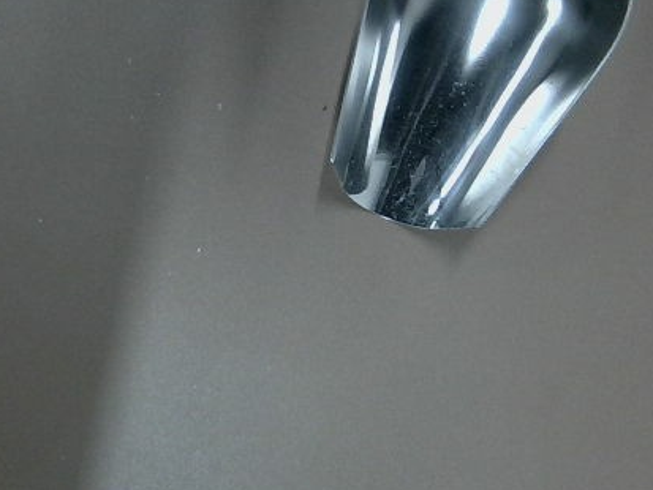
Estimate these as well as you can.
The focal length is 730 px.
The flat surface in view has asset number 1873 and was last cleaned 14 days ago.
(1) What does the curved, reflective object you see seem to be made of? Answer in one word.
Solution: Metal
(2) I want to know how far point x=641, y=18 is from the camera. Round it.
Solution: approximately 33 centimeters
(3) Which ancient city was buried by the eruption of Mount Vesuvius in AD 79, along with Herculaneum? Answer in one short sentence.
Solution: Pompeii was buried by the eruption.
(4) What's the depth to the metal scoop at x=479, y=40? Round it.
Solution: approximately 30 centimeters
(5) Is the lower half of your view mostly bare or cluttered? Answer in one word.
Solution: Bare
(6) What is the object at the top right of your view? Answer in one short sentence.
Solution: It looks like a scoop.
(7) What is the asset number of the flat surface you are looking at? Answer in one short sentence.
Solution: The surface's asset number is 1873.
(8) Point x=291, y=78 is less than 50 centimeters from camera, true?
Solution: yes
